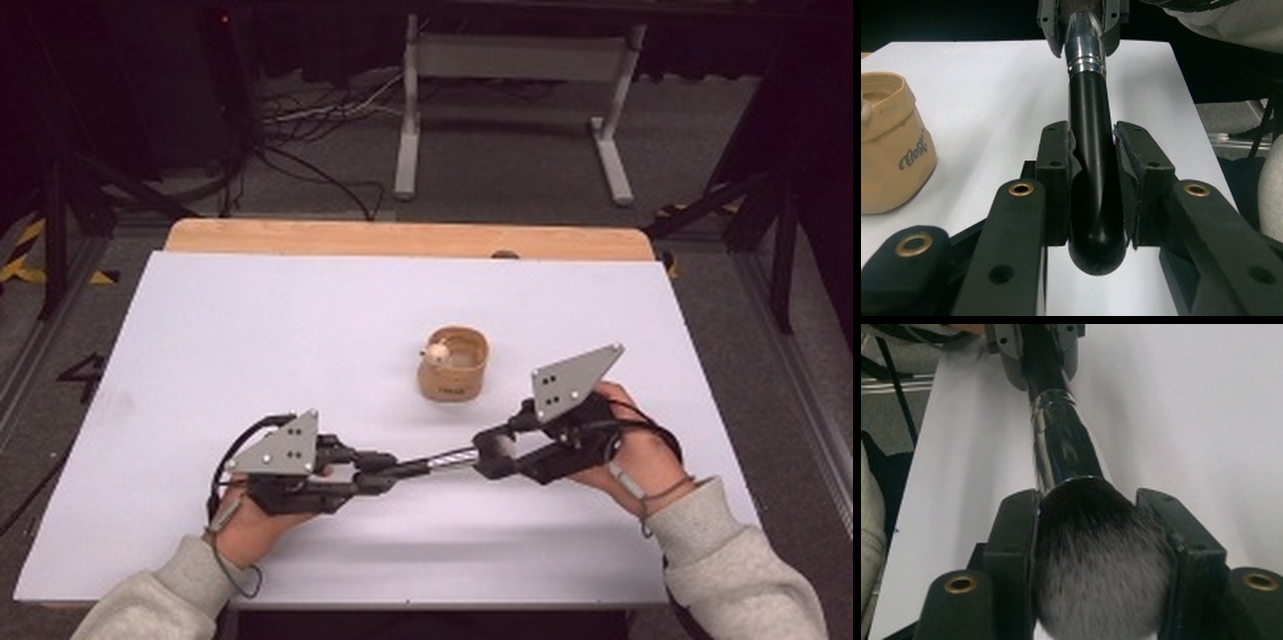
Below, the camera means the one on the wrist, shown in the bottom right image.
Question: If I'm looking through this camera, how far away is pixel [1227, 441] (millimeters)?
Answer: 270 mm

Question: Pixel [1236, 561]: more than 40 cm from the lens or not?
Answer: nope

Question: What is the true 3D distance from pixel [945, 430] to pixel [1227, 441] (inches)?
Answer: 8.0 in

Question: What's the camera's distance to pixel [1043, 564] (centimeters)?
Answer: 7.7 cm

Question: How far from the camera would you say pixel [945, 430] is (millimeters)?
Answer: 283 mm

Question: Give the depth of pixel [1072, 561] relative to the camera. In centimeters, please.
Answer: 7.6 cm

